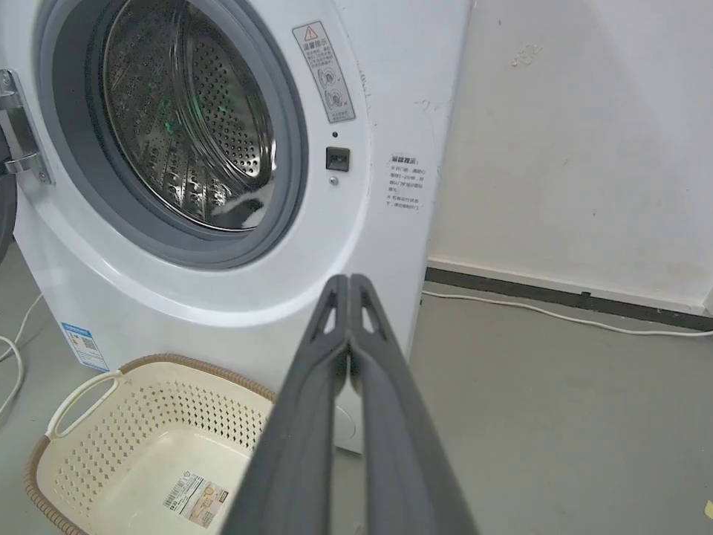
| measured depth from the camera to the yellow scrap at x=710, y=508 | 542 mm |
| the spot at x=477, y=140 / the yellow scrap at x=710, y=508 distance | 747 mm |
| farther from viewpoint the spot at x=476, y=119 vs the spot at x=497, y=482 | the spot at x=476, y=119 |
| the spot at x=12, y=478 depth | 523 mm |
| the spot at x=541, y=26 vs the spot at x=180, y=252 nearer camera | the spot at x=180, y=252 |
